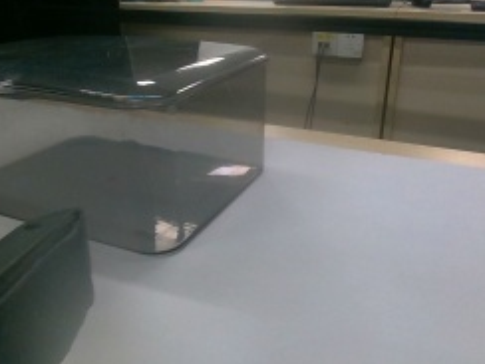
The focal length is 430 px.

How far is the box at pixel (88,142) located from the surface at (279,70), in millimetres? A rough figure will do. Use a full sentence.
The distance of the box at pixel (88,142) from the surface at (279,70) is about 1381 millimeters.
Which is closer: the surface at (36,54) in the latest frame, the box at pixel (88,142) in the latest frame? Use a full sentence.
Between the surface at (36,54) in the latest frame and the box at pixel (88,142) in the latest frame, the lens is nearest to the box at pixel (88,142) in the latest frame.
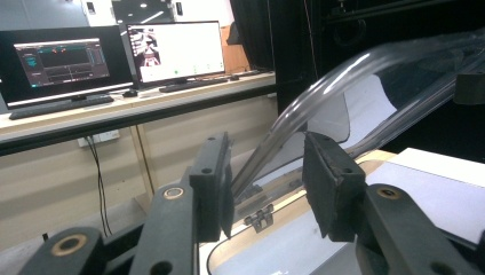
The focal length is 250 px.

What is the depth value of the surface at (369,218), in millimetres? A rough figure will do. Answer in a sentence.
The distance between the camera and the surface at (369,218) comes out to 65 millimeters.
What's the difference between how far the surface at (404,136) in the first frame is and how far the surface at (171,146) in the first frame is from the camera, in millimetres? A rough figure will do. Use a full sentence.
Seen from the camera, the surface at (404,136) in the first frame lies further off than the surface at (171,146) in the first frame by about 1253 millimeters.
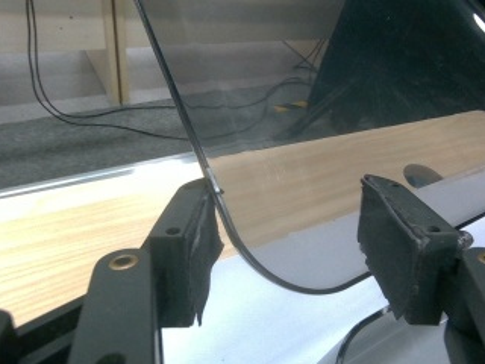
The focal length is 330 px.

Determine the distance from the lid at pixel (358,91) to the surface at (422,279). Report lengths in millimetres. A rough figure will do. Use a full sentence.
As the crow flies, the lid at pixel (358,91) to the surface at (422,279) is 141 millimeters.
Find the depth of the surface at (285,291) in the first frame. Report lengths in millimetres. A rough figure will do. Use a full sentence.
The surface at (285,291) in the first frame sits 237 millimeters from the camera.
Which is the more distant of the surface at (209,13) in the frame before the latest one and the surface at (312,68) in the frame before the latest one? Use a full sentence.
Checking the surface at (209,13) in the frame before the latest one against the surface at (312,68) in the frame before the latest one, the farther from the camera turns out to be the surface at (209,13) in the frame before the latest one.
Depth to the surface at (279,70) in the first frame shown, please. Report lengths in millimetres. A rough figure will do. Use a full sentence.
The surface at (279,70) in the first frame shown has a depth from the camera of 1561 millimeters.
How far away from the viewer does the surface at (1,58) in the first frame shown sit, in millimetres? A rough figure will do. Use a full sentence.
Seen from the camera, the surface at (1,58) in the first frame shown lies at a depth of 313 millimeters.
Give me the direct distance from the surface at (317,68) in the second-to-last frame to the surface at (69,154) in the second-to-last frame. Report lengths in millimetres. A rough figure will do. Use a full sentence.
The Euclidean distance from the surface at (317,68) in the second-to-last frame to the surface at (69,154) in the second-to-last frame measures 1257 millimeters.
